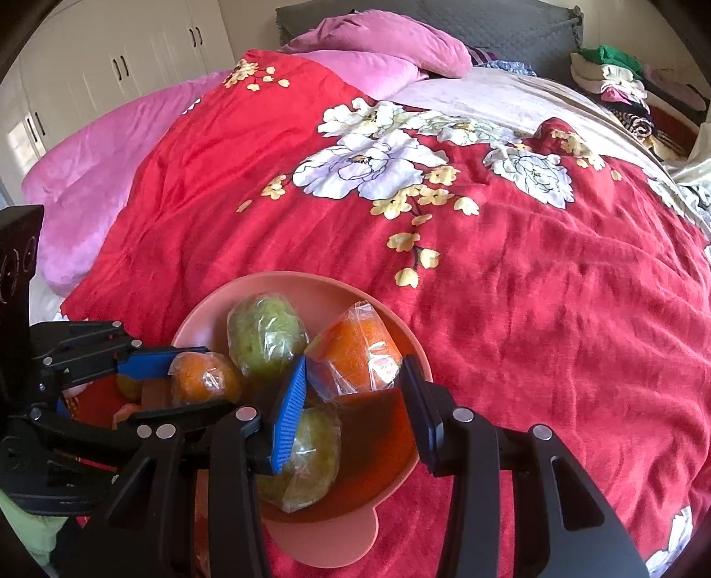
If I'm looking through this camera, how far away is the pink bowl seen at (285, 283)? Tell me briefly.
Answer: The depth is 6.4in.
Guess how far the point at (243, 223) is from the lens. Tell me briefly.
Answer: Approximately 8.6in.
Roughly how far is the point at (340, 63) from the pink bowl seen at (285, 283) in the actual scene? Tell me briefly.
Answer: I get 19.2in.
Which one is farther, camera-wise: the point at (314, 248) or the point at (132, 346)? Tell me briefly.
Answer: It would be the point at (314, 248).
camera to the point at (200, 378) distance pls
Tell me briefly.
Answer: Its depth is about 4.5in.
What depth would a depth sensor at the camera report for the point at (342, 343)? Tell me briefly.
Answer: Around 4.3in.
